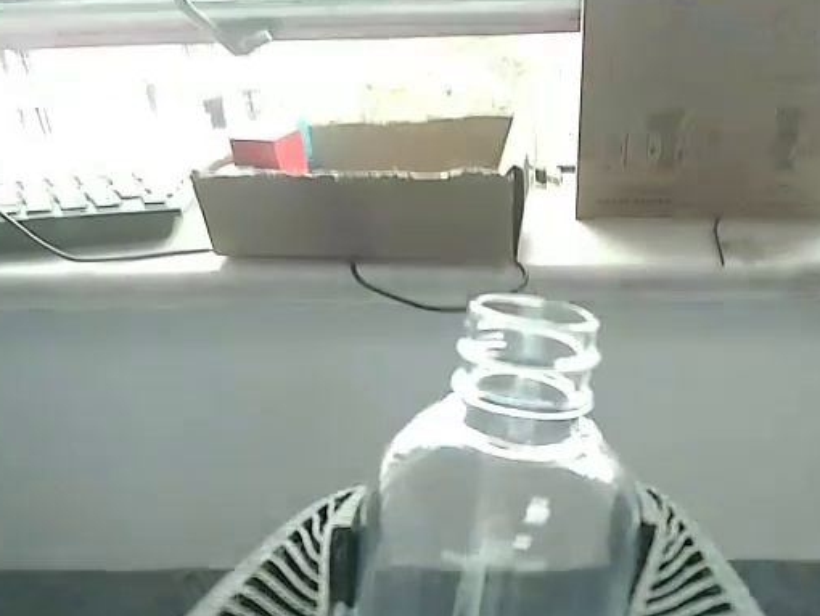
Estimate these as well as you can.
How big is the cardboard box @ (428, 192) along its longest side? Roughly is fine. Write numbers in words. eighteen centimetres
